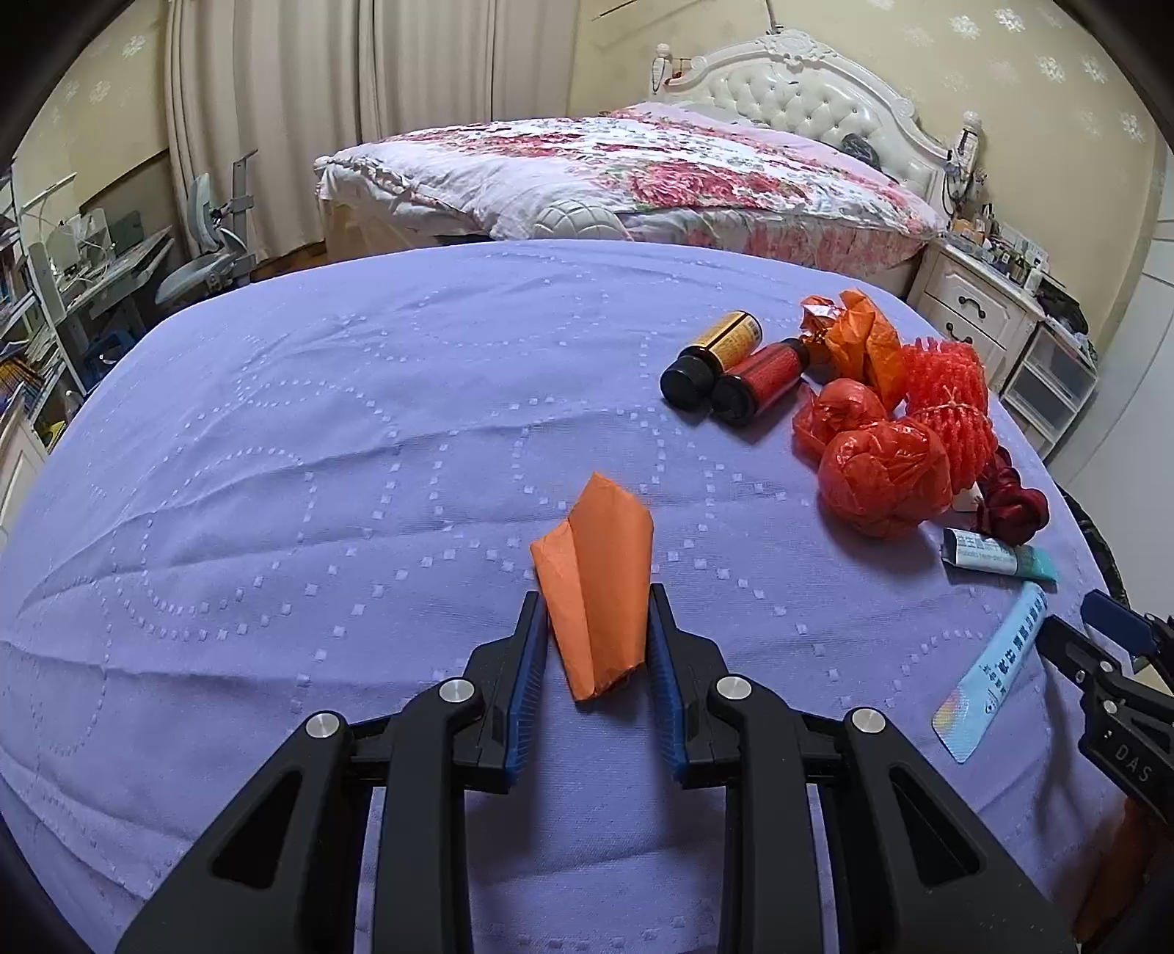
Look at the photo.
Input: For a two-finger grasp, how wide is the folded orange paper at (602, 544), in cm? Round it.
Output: 3 cm
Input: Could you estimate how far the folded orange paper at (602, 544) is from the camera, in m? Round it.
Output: 0.11 m
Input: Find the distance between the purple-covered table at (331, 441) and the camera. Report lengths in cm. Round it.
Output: 17 cm
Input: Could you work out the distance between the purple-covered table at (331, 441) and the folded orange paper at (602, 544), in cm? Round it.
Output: 13 cm
